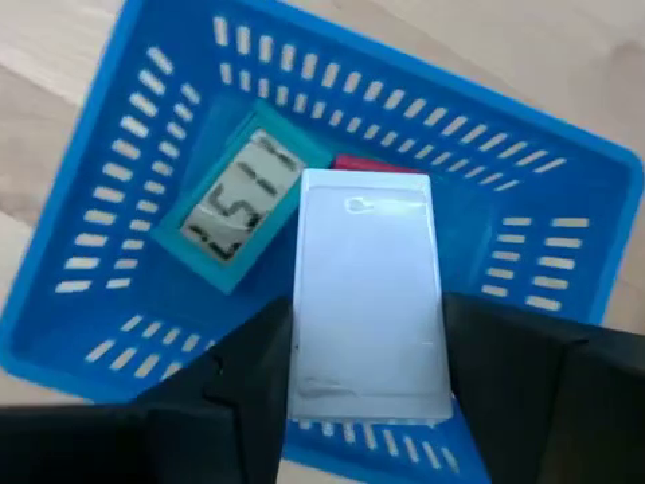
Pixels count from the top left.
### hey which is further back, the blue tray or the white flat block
The blue tray is further away.

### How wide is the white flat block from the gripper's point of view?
Best guess: 1.3 inches.

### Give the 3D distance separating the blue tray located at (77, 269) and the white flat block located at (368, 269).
That's roughly 3.3 inches.

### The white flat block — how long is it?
It comes to about 2.4 inches.

